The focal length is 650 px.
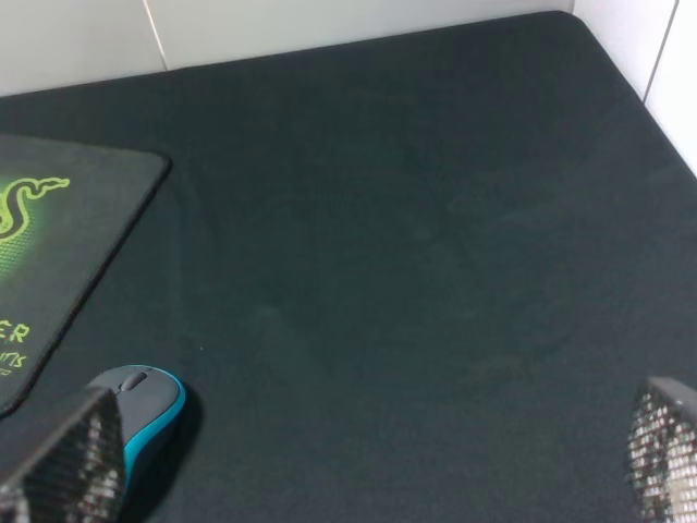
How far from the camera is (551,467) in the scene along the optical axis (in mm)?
362

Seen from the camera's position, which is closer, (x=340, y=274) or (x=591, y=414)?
(x=591, y=414)

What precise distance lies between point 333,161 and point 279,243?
0.315ft

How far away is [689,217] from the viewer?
18.40 inches

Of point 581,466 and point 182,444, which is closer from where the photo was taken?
point 581,466

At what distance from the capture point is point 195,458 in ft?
1.250

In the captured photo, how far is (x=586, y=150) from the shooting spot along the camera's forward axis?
0.521 m

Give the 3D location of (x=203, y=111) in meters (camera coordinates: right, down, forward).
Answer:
(-0.129, -0.140, 0.597)

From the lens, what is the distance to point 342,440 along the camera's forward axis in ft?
1.249

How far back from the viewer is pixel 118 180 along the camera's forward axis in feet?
1.770

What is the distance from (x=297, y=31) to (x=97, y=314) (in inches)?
13.42

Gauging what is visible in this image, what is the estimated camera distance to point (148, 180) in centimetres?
53.7

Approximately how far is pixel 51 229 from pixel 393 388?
0.971ft

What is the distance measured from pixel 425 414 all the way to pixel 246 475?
0.108 m

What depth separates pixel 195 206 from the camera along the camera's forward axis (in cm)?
51.6

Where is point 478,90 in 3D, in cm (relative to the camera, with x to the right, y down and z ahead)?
(11.7, -15.4, 58.2)

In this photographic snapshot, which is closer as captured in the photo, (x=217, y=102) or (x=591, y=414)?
(x=591, y=414)

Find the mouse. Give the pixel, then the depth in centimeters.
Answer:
(143, 398), 37.7 centimeters
